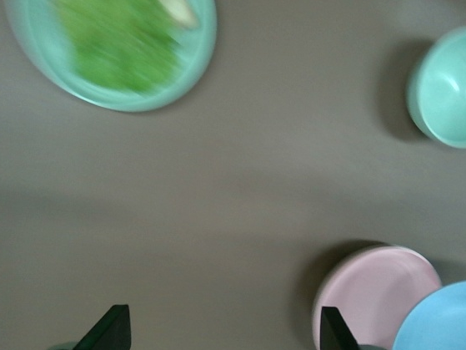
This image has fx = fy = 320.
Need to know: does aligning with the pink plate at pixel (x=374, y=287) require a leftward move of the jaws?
Nope
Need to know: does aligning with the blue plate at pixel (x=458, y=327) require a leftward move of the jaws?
Nope
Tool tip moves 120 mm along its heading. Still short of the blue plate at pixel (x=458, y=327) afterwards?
Yep
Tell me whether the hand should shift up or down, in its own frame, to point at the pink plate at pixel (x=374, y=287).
Down
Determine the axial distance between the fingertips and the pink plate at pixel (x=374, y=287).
271 mm
